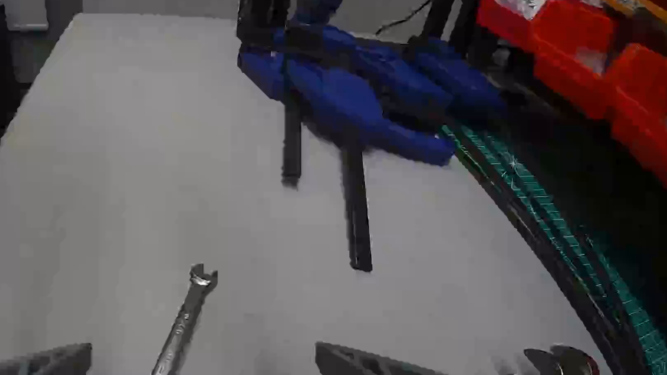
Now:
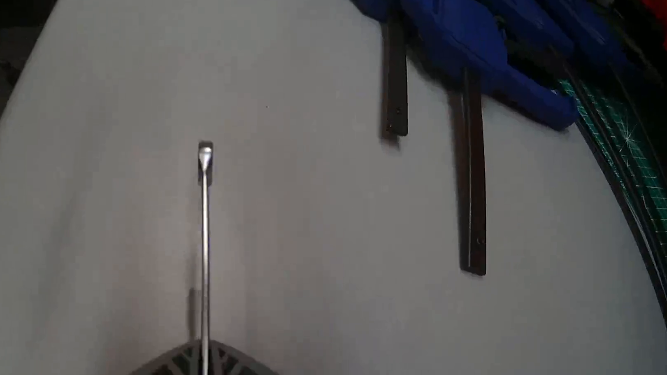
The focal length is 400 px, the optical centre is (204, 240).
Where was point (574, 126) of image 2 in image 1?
[454, 159]
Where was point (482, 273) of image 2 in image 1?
[369, 269]
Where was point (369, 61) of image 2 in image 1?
[273, 132]
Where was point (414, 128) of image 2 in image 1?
[310, 175]
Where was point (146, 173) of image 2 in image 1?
[94, 218]
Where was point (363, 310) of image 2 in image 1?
[270, 303]
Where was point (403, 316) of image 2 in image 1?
[303, 305]
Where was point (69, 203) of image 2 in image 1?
[31, 242]
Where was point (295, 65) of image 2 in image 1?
[213, 138]
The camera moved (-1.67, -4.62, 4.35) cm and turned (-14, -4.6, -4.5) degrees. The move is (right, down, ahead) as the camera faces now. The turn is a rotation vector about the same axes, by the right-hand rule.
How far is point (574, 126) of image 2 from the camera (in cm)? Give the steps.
Match in image 1: (454, 159)
Lens distortion: too large to triangulate
Depth by eye ≈ 25.8 cm
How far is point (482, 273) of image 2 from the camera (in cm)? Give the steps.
Match in image 1: (369, 269)
Lens distortion: too large to triangulate
Depth by eye ≈ 18.2 cm
